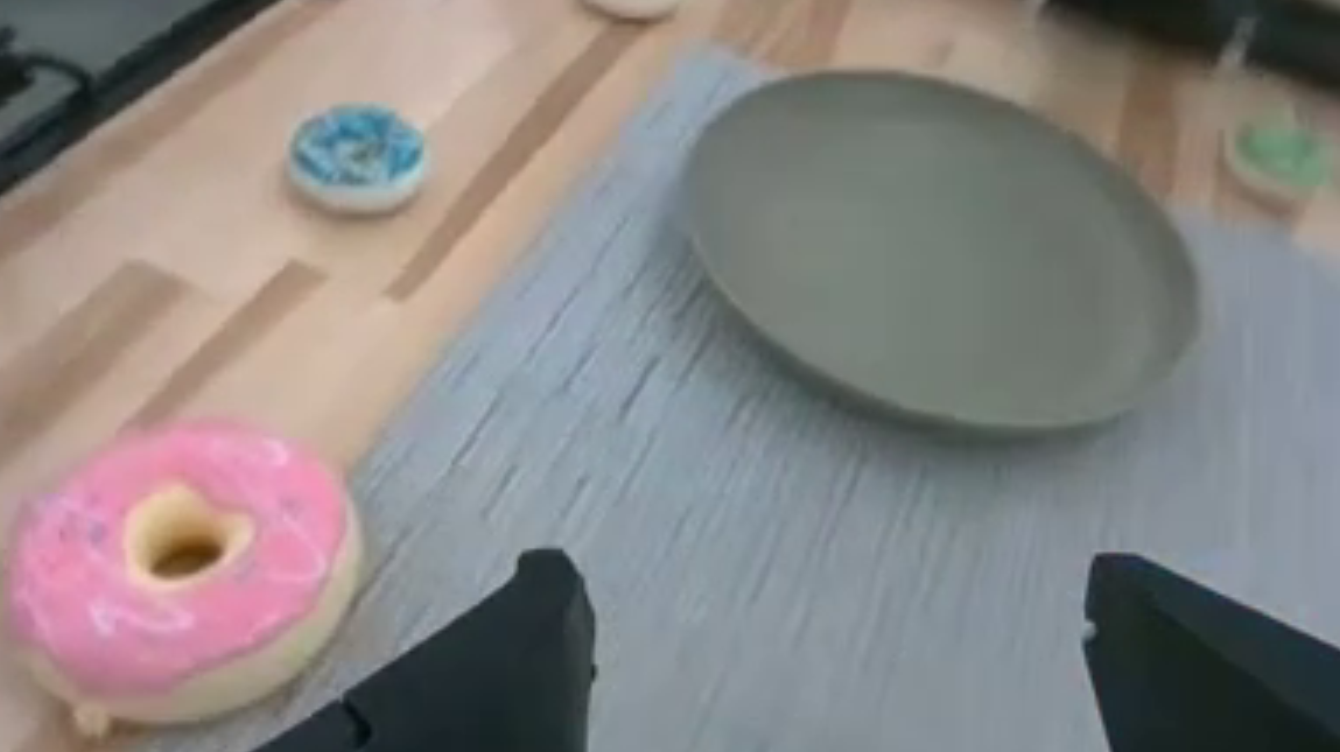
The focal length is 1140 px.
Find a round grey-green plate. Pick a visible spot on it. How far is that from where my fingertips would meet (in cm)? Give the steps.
Where the fingertips would meet: at (845, 595), depth ≈ 10.9 cm
Round grey-green plate: at (942, 253), depth ≈ 43.4 cm
Forward = object depth - fingertip depth = 43.4 - 10.9 = 32.5 cm
Right of the fingertips ≈ 6.9 cm
Down from the fingertips ≈ -7.5 cm
Straight-line distance = √(forward² + right² + down²) = √(32.5² + 6.9² + (-7.5)²) = 34.1 cm
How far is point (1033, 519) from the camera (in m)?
0.364
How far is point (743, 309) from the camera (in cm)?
36.8
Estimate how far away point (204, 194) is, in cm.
39.6
